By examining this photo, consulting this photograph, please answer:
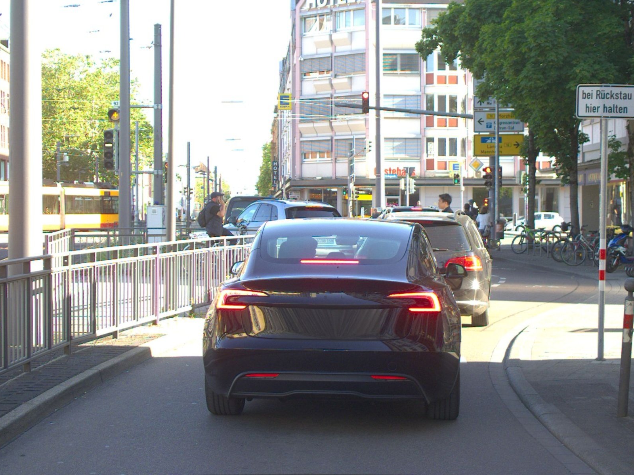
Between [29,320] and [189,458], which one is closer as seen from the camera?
[189,458]

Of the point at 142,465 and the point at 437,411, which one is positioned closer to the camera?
the point at 142,465

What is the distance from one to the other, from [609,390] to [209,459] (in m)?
4.19

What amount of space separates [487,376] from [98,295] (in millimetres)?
3849

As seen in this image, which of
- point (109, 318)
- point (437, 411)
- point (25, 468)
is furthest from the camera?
point (109, 318)

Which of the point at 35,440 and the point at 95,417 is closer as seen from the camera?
the point at 35,440

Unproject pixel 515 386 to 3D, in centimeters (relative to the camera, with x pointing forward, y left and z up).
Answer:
(1192, -174, -130)

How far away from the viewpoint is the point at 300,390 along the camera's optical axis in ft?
29.3

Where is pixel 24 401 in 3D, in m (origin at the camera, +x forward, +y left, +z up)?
(9.80, 2.12, -1.18)

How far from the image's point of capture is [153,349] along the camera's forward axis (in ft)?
43.9

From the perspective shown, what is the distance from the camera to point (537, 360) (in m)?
13.6

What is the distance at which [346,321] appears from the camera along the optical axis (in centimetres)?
900

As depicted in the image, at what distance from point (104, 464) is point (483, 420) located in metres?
3.07

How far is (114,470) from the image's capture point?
7.98 m

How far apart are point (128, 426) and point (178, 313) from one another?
20.7ft

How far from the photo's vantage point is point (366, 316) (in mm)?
8922

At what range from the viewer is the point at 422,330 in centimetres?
905

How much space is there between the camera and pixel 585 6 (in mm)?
32232

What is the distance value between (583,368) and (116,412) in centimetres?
481

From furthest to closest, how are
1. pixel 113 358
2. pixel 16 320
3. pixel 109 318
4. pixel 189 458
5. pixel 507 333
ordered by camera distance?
pixel 507 333 → pixel 109 318 → pixel 113 358 → pixel 16 320 → pixel 189 458

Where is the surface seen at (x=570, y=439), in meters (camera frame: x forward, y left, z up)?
(8.94, -1.66, -1.32)

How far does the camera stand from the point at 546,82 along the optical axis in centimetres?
3153

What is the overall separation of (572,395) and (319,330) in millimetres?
2922
